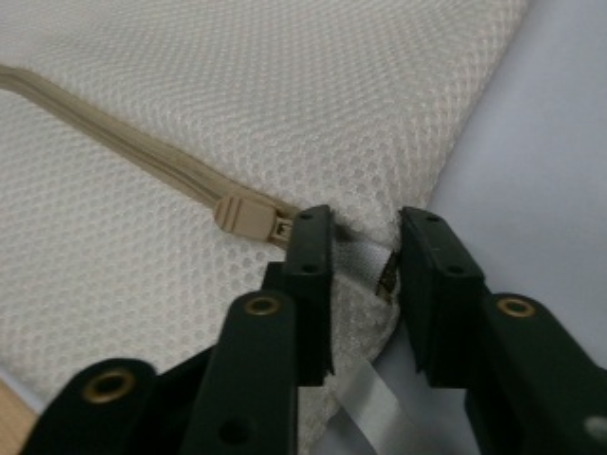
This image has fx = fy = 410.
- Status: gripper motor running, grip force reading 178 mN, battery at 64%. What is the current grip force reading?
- The grip force reading is 178 mN.
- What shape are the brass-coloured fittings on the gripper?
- They are round rings with a hole in the middle.
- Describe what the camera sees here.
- A black two-fingered gripper is positioned at the corner of a white mesh fabric item with a tan zipper. The fabric lies on a pale, smooth surface, and a bit of something light brown shows at the lower left.
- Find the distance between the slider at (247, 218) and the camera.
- The camera sees the slider at (247, 218) at a depth of 10.6 cm.
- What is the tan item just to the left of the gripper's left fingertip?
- A zipper pull
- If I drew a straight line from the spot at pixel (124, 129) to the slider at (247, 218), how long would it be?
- The straight-line distance between the spot at pixel (124, 129) and the slider at (247, 218) is 7.3 cm.
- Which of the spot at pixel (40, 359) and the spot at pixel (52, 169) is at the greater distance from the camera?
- From the camera's viewpoint, the farther of the spot at pixel (40, 359) and the spot at pixel (52, 169) is the spot at pixel (52, 169).
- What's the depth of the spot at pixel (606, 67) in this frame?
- The depth at the spot at pixel (606, 67) is 13.3 cm.
